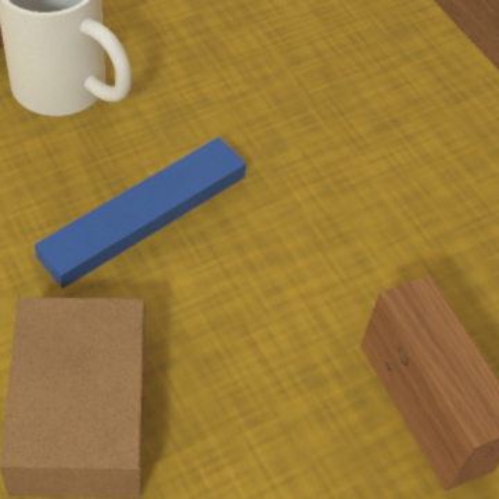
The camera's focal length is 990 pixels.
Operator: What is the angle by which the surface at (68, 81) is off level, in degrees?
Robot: 90
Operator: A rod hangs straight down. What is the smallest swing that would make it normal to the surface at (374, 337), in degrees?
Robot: 90
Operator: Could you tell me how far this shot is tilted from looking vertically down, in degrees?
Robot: 35
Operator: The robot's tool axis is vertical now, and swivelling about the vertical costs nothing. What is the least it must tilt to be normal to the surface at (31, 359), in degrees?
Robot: 0
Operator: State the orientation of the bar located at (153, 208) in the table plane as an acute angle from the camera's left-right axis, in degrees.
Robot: 40
